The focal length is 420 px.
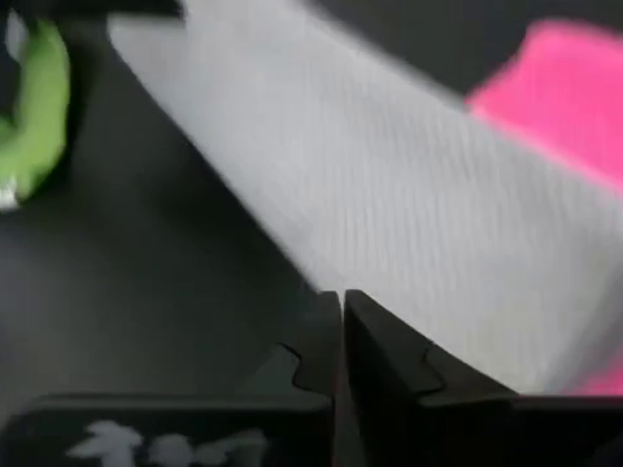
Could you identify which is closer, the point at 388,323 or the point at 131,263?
the point at 388,323

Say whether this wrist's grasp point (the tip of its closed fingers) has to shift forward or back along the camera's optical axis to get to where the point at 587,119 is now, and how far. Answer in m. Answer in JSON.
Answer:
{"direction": "forward", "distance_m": 0.075}

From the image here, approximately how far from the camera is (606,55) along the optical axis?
0.19 m

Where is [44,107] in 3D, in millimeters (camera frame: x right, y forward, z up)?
(-211, 324, 100)

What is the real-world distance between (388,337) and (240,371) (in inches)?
5.69

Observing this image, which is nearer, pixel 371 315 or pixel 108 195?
pixel 371 315

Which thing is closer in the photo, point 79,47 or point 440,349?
point 440,349

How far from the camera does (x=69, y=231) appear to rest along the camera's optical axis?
280 mm

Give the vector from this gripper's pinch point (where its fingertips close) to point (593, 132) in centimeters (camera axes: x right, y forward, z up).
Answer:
(11.3, 7.2, 6.2)

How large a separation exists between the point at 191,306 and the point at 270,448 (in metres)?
0.20

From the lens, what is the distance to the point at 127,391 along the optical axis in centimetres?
22.1

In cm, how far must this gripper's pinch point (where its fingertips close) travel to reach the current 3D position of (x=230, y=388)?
11.7

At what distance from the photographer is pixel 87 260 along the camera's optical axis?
0.868ft

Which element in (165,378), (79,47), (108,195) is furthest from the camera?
(79,47)

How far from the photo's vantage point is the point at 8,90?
0.680ft

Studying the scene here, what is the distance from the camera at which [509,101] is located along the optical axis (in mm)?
201

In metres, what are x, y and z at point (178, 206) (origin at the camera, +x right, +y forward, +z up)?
(-0.081, 0.253, 0.016)

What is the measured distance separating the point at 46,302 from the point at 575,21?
33.8 cm

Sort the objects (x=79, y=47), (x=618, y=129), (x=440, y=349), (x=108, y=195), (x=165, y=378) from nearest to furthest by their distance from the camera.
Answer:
(x=440, y=349), (x=618, y=129), (x=165, y=378), (x=108, y=195), (x=79, y=47)

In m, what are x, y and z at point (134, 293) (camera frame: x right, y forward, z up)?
(-0.104, 0.243, -0.035)

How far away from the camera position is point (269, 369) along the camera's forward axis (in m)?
0.06

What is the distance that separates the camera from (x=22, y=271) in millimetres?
283

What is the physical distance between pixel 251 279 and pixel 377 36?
0.16 metres

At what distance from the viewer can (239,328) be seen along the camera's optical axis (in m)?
0.21

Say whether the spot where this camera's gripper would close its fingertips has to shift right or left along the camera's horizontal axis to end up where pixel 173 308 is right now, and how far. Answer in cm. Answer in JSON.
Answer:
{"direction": "left", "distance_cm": 8.3}

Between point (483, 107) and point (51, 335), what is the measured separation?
0.913ft

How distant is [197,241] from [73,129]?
16.6 cm
